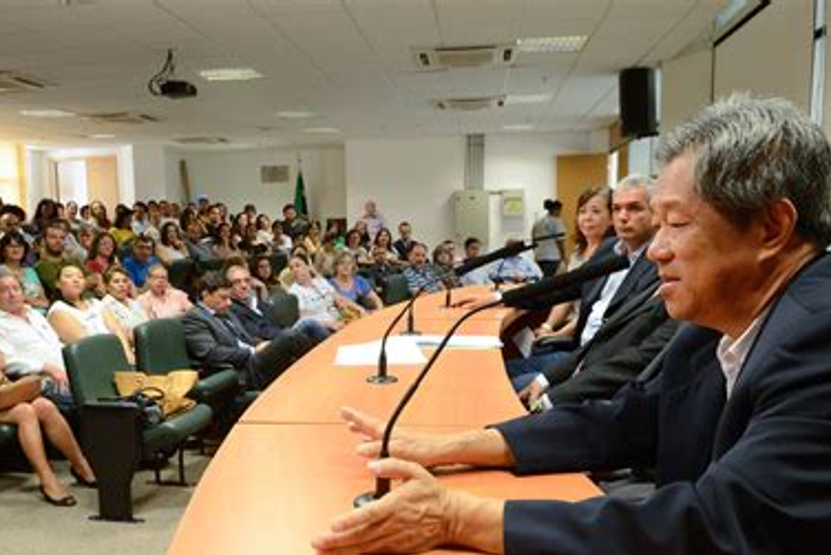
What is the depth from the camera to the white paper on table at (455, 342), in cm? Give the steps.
Edge pixels: (415, 340), (501, 342)
Physical span across the view: about 34.6 cm
Apparent span = sqrt((501 - 415)^2 + (342 - 340)^2) = 86 px
Focal length: about 810 px
Depth = focal length * physical span / apparent span = 810 * 34.6 / 86 = 325.9 cm
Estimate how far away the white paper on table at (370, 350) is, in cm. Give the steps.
Edge pixels: (335, 354), (424, 353)
Physical span across the view: about 32.8 cm
Apparent span = sqrt((424 - 335)^2 + (354 - 353)^2) = 89 px
Depth = focal length * physical span / apparent span = 810 * 32.8 / 89 = 298.5 cm
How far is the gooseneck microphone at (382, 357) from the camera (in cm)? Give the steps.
Edge pixels: (418, 292), (386, 384)
Physical span across the view: about 29.0 cm
Apparent span = sqrt((418 - 386)^2 + (384 - 292)^2) = 97 px
Depth = focal length * physical span / apparent span = 810 * 29.0 / 97 = 242.2 cm
